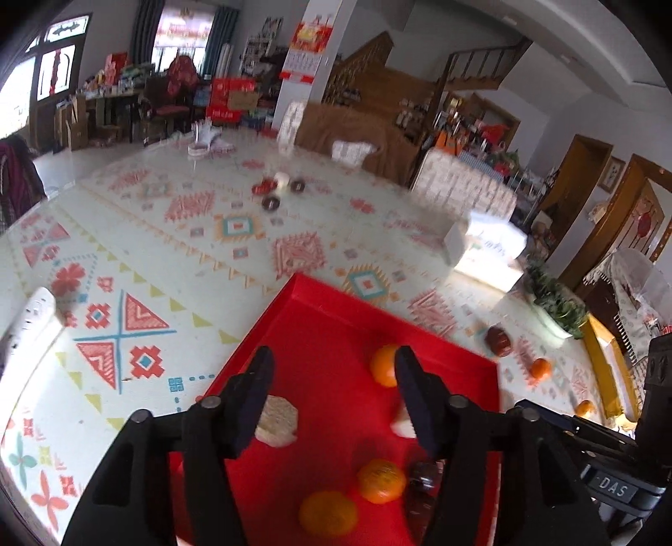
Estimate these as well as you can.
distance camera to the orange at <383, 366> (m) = 0.203
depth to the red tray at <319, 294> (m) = 0.245
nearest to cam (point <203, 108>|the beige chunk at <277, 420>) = beige chunk at <277, 420>
